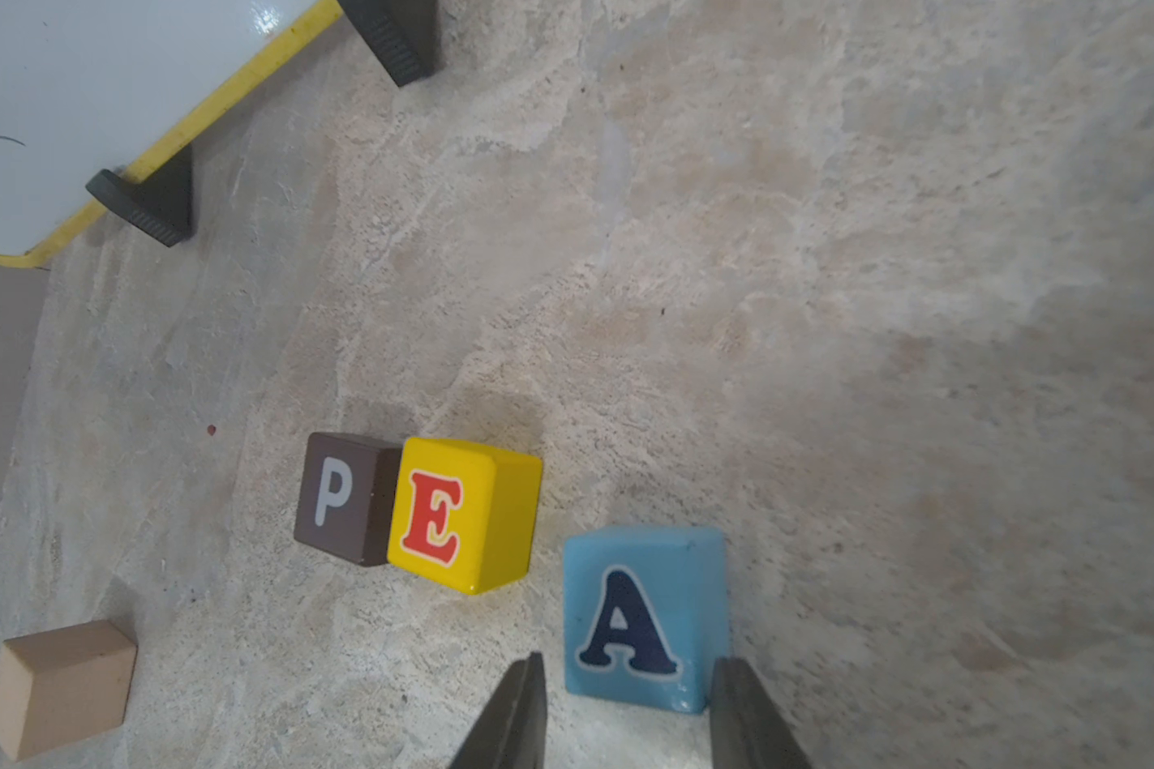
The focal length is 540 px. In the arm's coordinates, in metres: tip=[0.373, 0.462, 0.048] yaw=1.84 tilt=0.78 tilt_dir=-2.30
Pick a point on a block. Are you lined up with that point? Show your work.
Block: at (643, 614)
Going straight down, the gripper lands at: (632, 683)
Error right in the picture ≈ 0.002 m
Error up in the picture ≈ 0.011 m
Picture right, in the arm's axes = (cos(yaw), sin(yaw)) = (cos(1.84), sin(1.84)) = (-0.266, 0.964)
Picture up, in the arm's axes = (-sin(yaw), cos(yaw)) = (-0.964, -0.266)
Move = error right · picture right + error up · picture up = 0.002 · (-0.266, 0.964) + 0.011 · (-0.964, -0.266) = (-0.011, -0.001) m
Target = tip + move = (0.373, 0.462) + (-0.011, -0.001) = (0.362, 0.461) m
Distance to move = √((-0.011)² + (-0.001)²) = 0.011 m
Lined up (within 0.02 m)? 0.011 < 0.02, so yes
